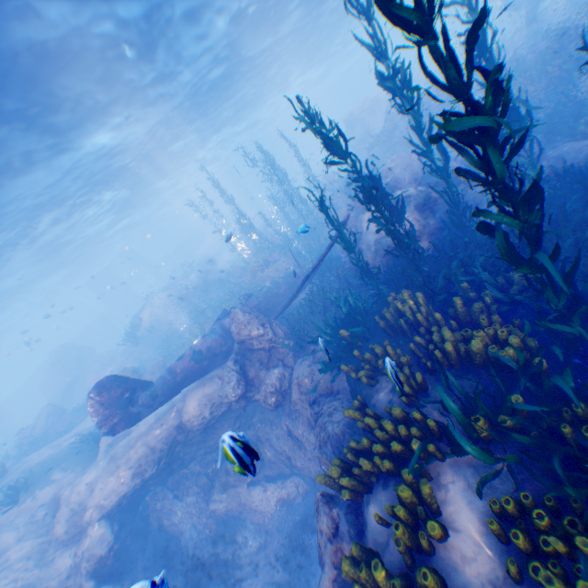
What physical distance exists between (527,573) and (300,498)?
9580 mm

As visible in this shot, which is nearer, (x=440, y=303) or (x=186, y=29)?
(x=440, y=303)

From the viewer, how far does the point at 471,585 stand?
3.18 metres

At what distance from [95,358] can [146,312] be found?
11.2 meters

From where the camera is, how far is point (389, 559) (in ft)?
12.4

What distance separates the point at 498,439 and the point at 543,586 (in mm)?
1357

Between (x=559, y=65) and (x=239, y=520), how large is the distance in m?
22.1

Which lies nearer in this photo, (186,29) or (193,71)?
(186,29)

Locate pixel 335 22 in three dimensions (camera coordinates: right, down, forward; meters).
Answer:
(4.19, -27.20, 29.45)

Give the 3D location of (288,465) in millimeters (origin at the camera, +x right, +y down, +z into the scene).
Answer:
(-238, 6839, 11734)

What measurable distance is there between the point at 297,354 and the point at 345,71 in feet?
245

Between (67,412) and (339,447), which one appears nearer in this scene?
(339,447)

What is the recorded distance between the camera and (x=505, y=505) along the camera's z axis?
3145 millimetres

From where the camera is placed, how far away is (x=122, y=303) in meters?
47.7

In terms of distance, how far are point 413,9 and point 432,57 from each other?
490 millimetres

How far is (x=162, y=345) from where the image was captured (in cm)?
2255

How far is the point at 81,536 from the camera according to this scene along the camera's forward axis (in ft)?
34.2

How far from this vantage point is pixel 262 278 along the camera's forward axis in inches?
723

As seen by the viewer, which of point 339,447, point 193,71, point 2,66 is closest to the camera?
point 339,447

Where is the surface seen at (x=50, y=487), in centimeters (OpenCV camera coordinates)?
(-1074, 852, 1295)

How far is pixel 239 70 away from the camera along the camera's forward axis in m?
22.7

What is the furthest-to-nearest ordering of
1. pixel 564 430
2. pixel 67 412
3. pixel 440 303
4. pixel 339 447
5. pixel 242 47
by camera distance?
pixel 67 412 → pixel 242 47 → pixel 440 303 → pixel 339 447 → pixel 564 430

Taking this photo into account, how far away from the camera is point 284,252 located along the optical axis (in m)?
19.8
